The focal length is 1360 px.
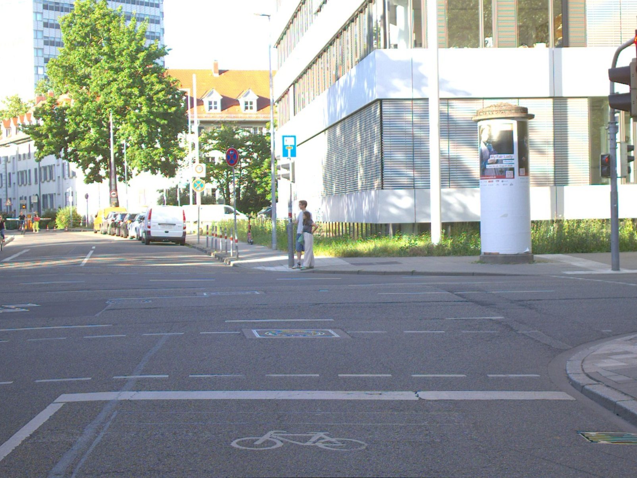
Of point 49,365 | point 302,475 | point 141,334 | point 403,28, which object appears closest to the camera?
point 302,475

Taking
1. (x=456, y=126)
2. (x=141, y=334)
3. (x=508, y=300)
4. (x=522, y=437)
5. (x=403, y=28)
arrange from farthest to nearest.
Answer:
(x=403, y=28) > (x=456, y=126) > (x=508, y=300) > (x=141, y=334) > (x=522, y=437)

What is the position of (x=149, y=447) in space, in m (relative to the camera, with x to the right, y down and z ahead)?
(-1.12, 1.36, 9.02)

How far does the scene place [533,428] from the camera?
10052 mm

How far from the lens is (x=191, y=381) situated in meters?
12.4

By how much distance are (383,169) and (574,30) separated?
8557 millimetres

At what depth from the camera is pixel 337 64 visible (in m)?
64.4

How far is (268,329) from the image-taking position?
1732 cm

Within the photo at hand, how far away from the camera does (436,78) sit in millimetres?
46947

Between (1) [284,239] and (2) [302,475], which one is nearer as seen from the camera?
(2) [302,475]

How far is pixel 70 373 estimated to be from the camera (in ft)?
43.1

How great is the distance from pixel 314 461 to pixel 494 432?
181cm

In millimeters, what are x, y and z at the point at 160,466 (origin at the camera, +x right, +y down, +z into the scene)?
(-962, 1376, 8339)

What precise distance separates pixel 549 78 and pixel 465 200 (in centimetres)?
513

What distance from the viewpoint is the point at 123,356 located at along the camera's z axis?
574 inches

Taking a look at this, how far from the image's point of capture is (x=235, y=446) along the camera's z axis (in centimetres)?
907

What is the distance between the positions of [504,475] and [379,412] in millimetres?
2524

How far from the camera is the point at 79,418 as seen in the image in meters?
10.3

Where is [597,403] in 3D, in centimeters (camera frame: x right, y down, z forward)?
(234, 137, 1139)

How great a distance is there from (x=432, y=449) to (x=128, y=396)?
325cm

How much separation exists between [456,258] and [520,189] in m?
3.32

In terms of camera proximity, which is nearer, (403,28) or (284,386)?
(284,386)
